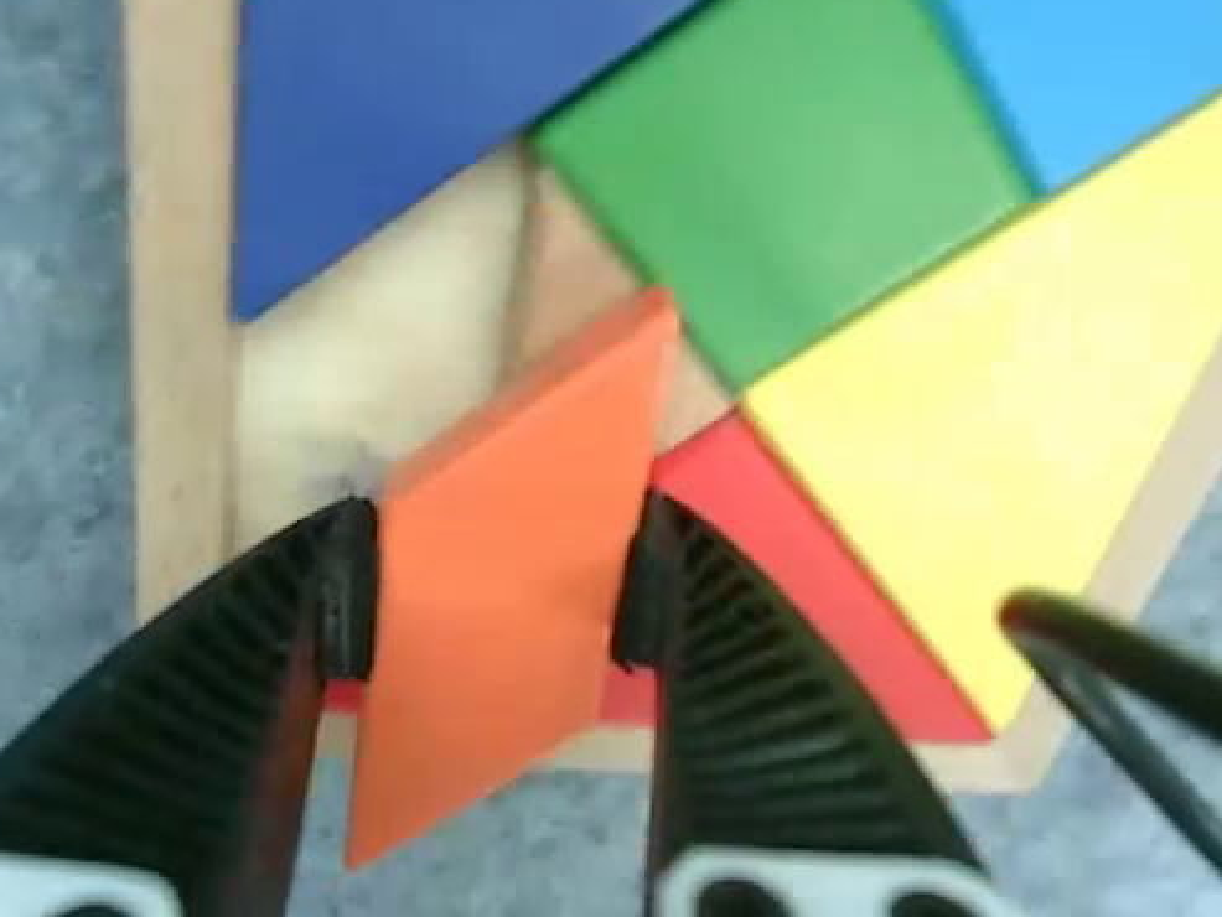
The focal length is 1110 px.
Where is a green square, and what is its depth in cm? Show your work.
Pixel: (796, 149)
Endpoints: (635, 265), (946, 44)
Span in pixels = √((946 − 635)² + (265 − 44)²) = 382 px
Real span ≈ 3.4 cm
Distance = focal length × real span / span in pixels = 1110 × 3.4 / 382 = 9.9 cm
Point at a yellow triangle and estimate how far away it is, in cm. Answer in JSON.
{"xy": [977, 427], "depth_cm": 12.1}
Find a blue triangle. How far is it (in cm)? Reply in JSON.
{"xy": [1089, 30], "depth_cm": 10.0}
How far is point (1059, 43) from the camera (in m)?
0.100
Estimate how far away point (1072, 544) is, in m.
0.130
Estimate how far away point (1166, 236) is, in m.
0.111
